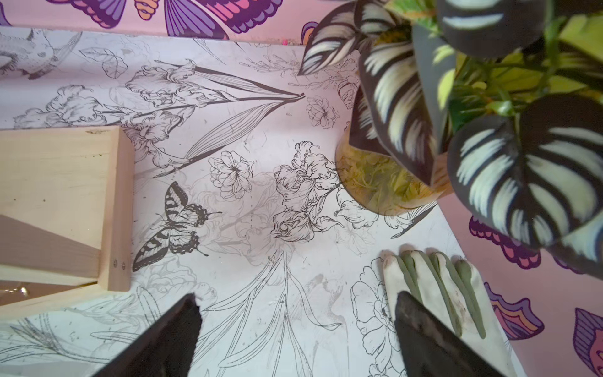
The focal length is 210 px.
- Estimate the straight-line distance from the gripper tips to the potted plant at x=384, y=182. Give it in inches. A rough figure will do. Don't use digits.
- Eight inches.
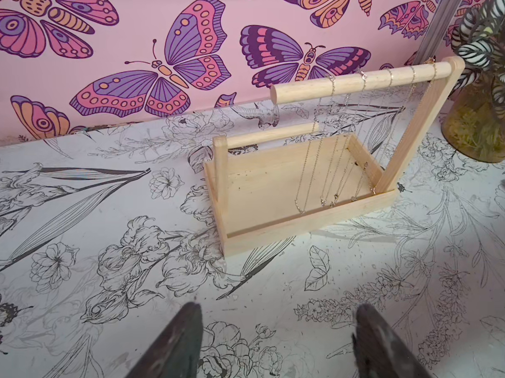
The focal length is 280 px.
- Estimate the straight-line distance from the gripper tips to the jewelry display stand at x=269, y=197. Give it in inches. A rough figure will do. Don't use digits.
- Fifteen inches.
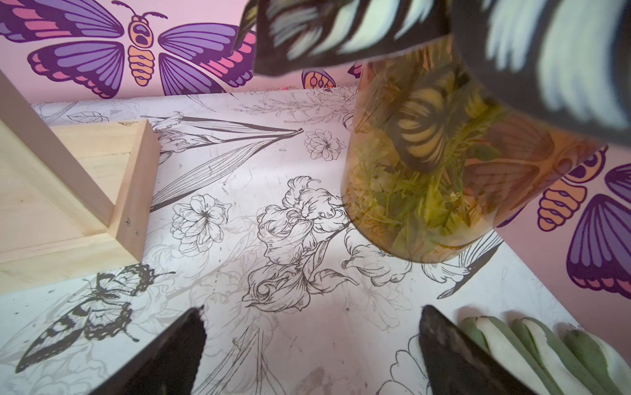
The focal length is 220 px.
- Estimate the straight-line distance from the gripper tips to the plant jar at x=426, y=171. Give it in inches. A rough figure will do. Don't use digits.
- Four inches.
